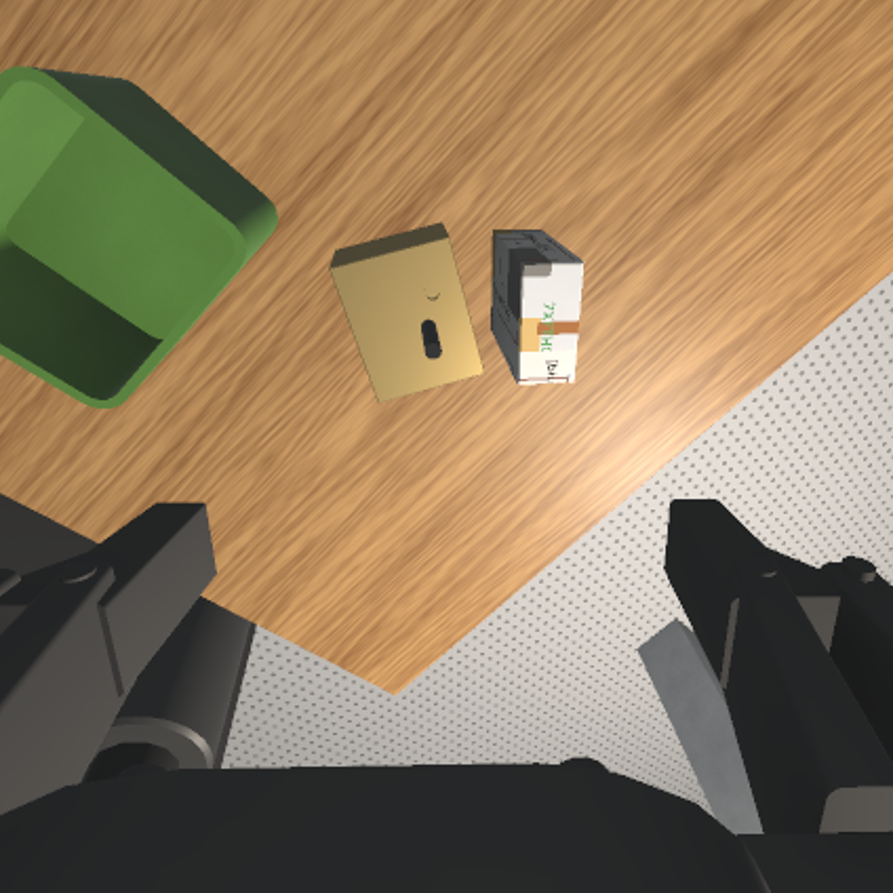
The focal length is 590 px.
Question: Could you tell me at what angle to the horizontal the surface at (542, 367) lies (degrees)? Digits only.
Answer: 0

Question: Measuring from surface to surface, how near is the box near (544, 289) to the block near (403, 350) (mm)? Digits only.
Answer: 10

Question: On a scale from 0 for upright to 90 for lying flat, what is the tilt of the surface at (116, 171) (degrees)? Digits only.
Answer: 90

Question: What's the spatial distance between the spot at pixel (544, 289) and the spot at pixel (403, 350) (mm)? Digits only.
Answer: 75

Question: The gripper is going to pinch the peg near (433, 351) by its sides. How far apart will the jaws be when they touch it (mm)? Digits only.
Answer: 7

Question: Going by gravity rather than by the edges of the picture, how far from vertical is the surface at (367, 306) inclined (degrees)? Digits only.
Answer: 90

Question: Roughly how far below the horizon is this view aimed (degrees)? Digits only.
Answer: 59

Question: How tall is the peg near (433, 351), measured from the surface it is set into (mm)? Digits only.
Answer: 31

